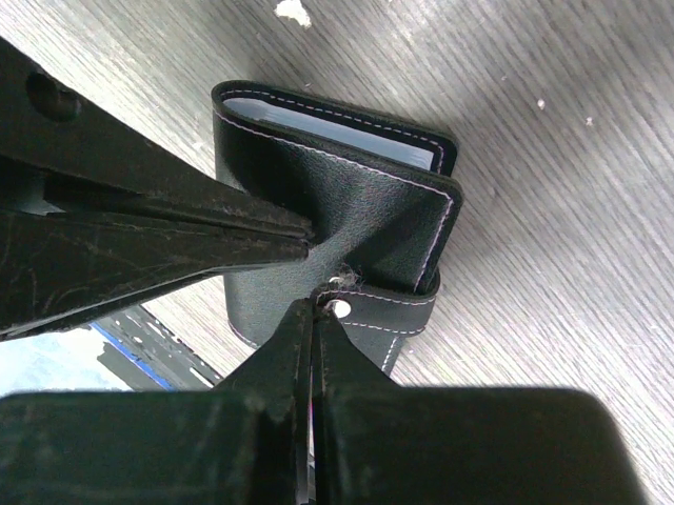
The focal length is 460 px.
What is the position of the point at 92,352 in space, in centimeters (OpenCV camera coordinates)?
(-17.9, 7.4, 32.5)

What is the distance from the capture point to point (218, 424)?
0.033 metres

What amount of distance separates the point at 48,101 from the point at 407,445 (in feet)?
0.260

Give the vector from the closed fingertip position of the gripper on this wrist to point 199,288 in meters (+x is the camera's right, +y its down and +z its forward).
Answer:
(-0.060, -0.002, 0.073)

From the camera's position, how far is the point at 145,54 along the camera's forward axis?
5.79 inches

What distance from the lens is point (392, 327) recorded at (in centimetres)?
14.8

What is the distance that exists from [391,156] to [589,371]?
10.4cm

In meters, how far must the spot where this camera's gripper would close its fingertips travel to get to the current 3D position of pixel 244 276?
0.036

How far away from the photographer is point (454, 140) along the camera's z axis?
0.124 metres

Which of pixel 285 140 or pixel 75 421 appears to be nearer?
pixel 75 421

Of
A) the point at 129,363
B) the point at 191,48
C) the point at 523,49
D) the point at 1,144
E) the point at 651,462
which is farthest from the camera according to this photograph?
the point at 129,363

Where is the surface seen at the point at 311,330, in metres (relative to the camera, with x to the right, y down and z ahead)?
(-0.007, 0.020, 0.117)

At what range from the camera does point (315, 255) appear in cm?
14.4

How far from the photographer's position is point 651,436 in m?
0.167

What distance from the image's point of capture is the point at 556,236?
132 mm

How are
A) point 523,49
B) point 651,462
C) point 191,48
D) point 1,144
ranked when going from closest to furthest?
point 1,144 → point 523,49 → point 191,48 → point 651,462

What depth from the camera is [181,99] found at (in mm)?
153

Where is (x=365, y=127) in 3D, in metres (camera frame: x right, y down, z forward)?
(0.008, -0.035, 0.129)

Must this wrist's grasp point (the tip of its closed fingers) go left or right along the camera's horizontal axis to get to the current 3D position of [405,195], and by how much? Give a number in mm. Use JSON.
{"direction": "right", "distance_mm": 26}

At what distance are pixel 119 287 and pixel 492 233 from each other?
0.344ft

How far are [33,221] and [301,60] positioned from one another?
0.086 meters

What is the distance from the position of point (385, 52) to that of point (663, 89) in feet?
0.207

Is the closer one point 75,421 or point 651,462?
point 75,421

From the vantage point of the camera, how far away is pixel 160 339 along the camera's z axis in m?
0.274

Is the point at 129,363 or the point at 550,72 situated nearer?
the point at 550,72

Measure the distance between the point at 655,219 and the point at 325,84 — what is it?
0.309 feet

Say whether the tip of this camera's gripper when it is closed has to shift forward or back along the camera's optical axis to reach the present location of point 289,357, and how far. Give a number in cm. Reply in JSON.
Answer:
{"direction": "back", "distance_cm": 5.3}
